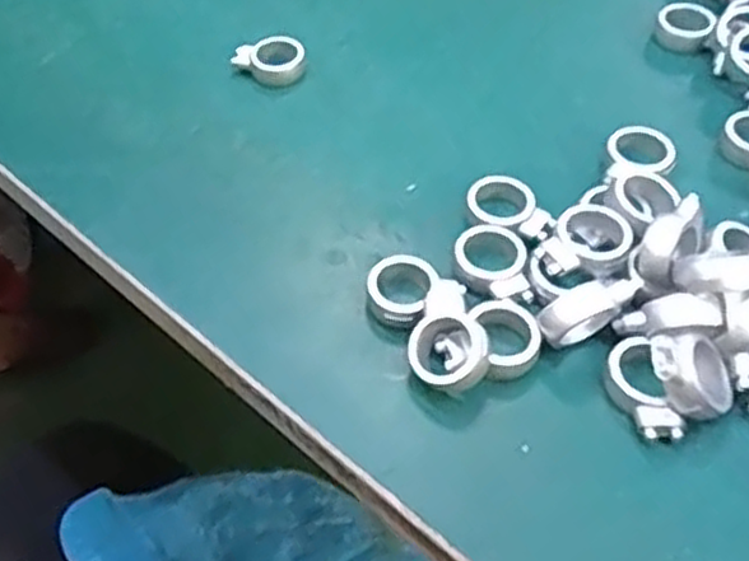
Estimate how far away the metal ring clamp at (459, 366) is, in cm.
28.9
